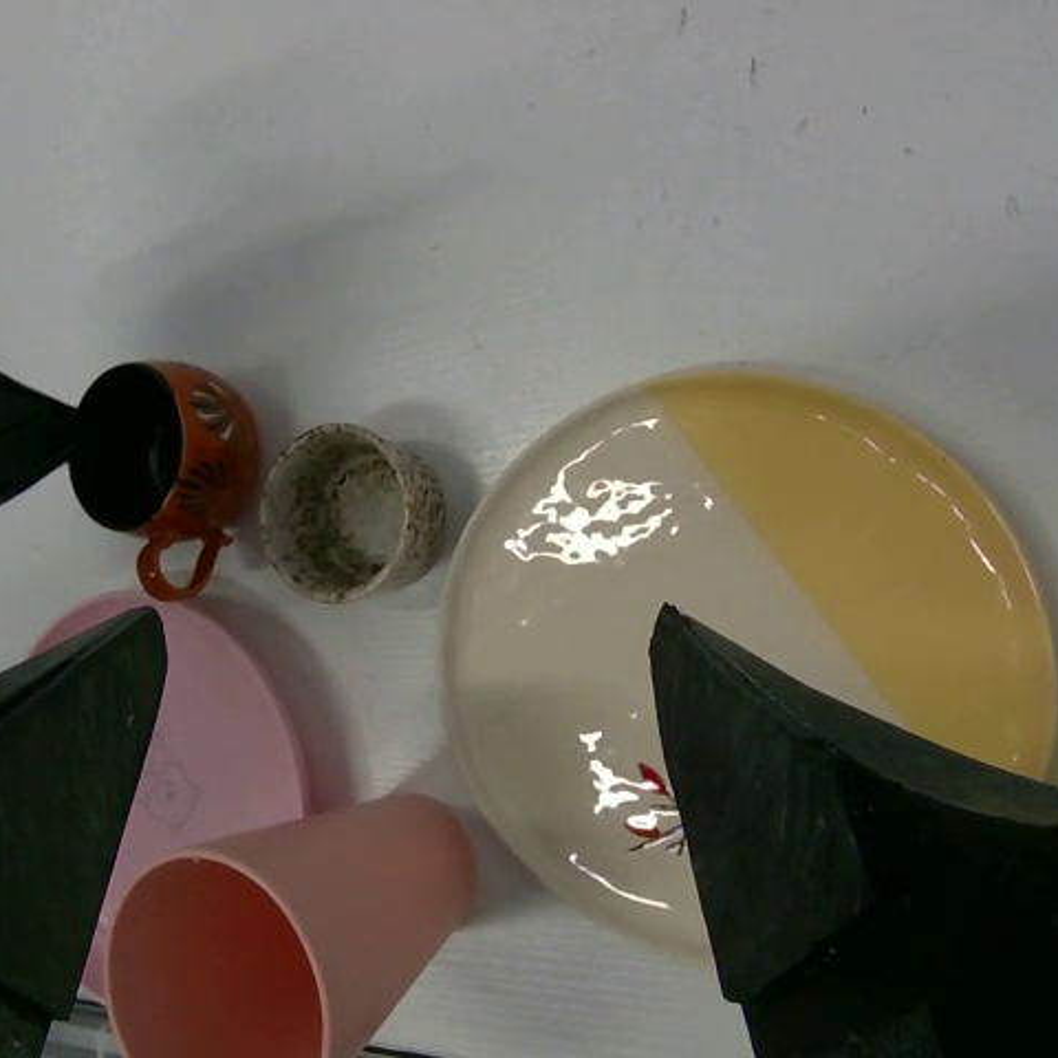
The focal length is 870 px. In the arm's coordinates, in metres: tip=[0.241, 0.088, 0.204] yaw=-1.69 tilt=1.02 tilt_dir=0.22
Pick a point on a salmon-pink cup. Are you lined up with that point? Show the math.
Salmon-pink cup: pixel (384, 880)
Going straight down, the gripper lands at: (676, 601)
Error right in the picture ≈ -0.079 m
Error up in the picture ≈ -0.092 m
Picture right, in the arm's axes = (cos(yaw), sin(yaw)) = (cos(-1.69), sin(-1.69)) = (-0.119, -0.993)
Picture up, in the arm's axes = (-sin(yaw), cos(yaw)) = (0.993, -0.119)
Move = error right × picture right + error up × picture up = -0.079 × (-0.119, -0.993) + (-0.092) × (0.993, -0.119) = (-0.082, 0.089) m
Goal = tip + move = (0.241, 0.088) + (-0.082, 0.089) = (0.159, 0.177) m
Length of the move = √((-0.082)² + 0.089²) = 0.121 m
Lined up (within 0.02 m)? 0.121 ≥ 0.02, so no
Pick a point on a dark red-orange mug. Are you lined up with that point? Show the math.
Dark red-orange mug: pixel (148, 435)
Going straight down, the gripper lands at: (676, 601)
Error right in the picture ≈ -0.237 m
Error up in the picture ≈ 0.074 m
Picture right, in the arm's axes = (cos(yaw), sin(yaw)) = (cos(-1.69), sin(-1.69)) = (-0.119, -0.993)
Picture up, in the arm's axes = (-sin(yaw), cos(yaw)) = (0.993, -0.119)
Move = error right × picture right + error up × picture up = -0.237 × (-0.119, -0.993) + 0.074 × (0.993, -0.119) = (0.102, 0.227) m
Goal = tip + move = (0.241, 0.088) + (0.102, 0.227) = (0.343, 0.315) m
Length of the move = √(0.102² + 0.227²) = 0.249 m
Lined up (within 0.02 m)? 0.249 ≥ 0.02, so no
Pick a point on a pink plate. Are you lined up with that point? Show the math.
Pink plate: pixel (223, 772)
Going straight down, the gripper lands at: (676, 601)
Error right in the picture ≈ -0.211 m
Error up in the picture ≈ -0.085 m
Picture right, in the arm's axes = (cos(yaw), sin(yaw)) = (cos(-1.69), sin(-1.69)) = (-0.119, -0.993)
Picture up, in the arm's axes = (-sin(yaw), cos(yaw)) = (0.993, -0.119)
Move = error right × picture right + error up × picture up = -0.211 × (-0.119, -0.993) + (-0.085) × (0.993, -0.119) = (-0.059, 0.220) m
Goal = tip + move = (0.241, 0.088) + (-0.059, 0.220) = (0.182, 0.308) m
Length of the move = √((-0.059)² + 0.220²) = 0.228 m
Lined up (within 0.02 m)? 0.228 ≥ 0.02, so no
